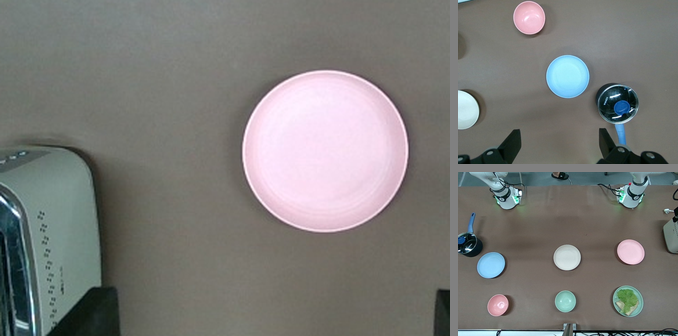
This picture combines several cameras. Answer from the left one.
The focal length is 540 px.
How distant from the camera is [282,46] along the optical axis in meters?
0.64

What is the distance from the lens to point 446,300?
5.44 inches

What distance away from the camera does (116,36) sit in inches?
26.23

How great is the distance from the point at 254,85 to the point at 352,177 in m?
0.17

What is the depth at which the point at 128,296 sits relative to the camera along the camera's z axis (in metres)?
0.74

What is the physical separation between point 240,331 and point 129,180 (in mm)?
243

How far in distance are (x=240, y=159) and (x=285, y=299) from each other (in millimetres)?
193

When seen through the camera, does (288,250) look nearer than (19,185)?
No

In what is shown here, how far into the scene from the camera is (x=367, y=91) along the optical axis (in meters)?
0.62

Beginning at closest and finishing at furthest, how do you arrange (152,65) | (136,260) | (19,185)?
(19,185) < (152,65) < (136,260)

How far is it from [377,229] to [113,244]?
13.30 inches

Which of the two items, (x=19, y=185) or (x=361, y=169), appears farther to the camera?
(x=361, y=169)

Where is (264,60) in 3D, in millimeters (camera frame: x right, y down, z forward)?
(49, -131, 646)

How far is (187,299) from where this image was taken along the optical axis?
2.388ft

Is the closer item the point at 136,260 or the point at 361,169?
the point at 361,169

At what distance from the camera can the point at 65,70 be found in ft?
2.25

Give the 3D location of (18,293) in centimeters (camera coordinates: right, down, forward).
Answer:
(-19.4, 11.9, 56.2)

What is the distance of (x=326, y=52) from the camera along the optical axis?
63.2cm

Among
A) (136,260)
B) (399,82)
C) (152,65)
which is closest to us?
(399,82)

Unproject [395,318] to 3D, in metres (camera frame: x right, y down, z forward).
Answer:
(0.222, 0.197, 0.692)

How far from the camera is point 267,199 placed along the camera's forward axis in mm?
667

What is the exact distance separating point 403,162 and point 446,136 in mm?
67

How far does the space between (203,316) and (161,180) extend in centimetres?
18.7
